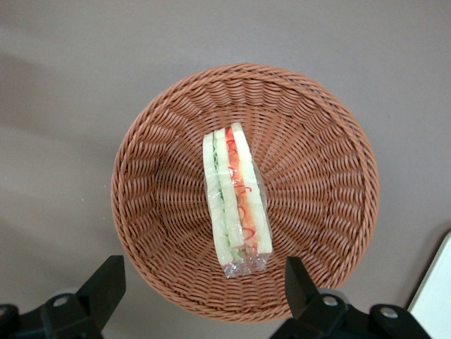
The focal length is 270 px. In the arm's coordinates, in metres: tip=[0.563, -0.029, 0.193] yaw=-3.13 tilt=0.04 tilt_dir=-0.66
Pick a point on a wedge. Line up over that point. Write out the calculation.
Wedge: at (233, 205)
Going straight down, the gripper lands at: (215, 218)
Error right in the picture ≈ 0.016 m
Error up in the picture ≈ 0.011 m
Picture right, in the arm's axes = (cos(yaw), sin(yaw)) = (cos(-3.13), sin(-3.13)) = (-1.000, -0.012)
Picture up, in the arm's axes = (-sin(yaw), cos(yaw)) = (0.012, -1.000)
Move = error right × picture right + error up × picture up = 0.016 × (-1.000, -0.012) + 0.011 × (0.012, -1.000) = (-0.016, -0.011) m
Goal = tip + move = (0.563, -0.029) + (-0.016, -0.011) = (0.547, -0.040) m
Length of the move = √((-0.016)² + (-0.011)²) = 0.019 m
Already lined up (within 0.02 m)? 0.019 < 0.02, so yes
